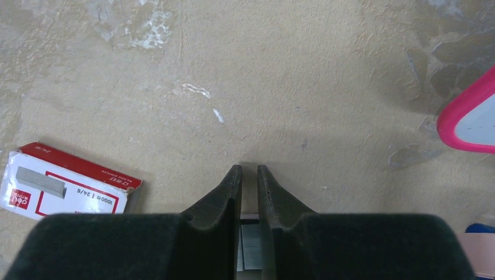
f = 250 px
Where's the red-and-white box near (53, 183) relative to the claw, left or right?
Going by the photo, left.
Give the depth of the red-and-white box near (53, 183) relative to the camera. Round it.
Close to 14 cm.
